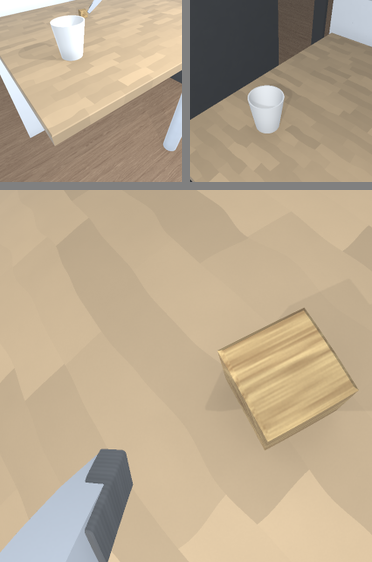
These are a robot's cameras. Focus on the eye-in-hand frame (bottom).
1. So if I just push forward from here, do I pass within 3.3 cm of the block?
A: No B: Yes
B
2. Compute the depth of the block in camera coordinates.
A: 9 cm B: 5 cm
A
